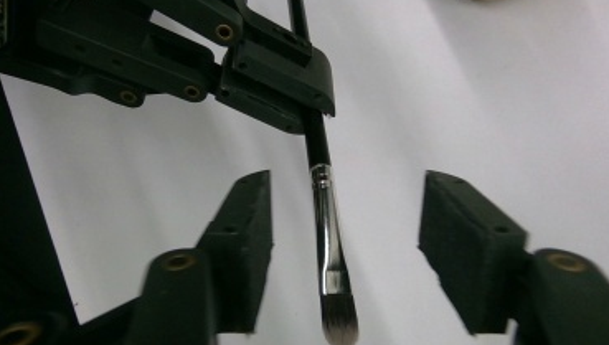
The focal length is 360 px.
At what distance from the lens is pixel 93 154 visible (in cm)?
21.2

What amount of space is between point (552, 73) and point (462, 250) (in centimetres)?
19.3

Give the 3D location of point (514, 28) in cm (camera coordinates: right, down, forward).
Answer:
(12.9, -8.9, 21.6)

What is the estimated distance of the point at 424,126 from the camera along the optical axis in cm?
20.9

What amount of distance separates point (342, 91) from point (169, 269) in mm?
168

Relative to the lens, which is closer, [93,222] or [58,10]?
[58,10]

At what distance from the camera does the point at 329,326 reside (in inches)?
3.58

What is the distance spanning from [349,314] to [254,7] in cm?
19.6

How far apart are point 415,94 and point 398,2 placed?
60mm

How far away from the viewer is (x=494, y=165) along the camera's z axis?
0.204m

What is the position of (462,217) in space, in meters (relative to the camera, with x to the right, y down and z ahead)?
(0.035, 0.010, 0.077)

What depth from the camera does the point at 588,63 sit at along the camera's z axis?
212 mm

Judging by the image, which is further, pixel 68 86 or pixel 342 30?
pixel 342 30

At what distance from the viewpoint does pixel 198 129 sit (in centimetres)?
21.2

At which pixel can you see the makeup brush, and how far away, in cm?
(327, 226), 10.4 cm

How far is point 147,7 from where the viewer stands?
0.118 metres

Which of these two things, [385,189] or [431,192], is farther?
[385,189]

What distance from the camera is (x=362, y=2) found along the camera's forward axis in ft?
0.727
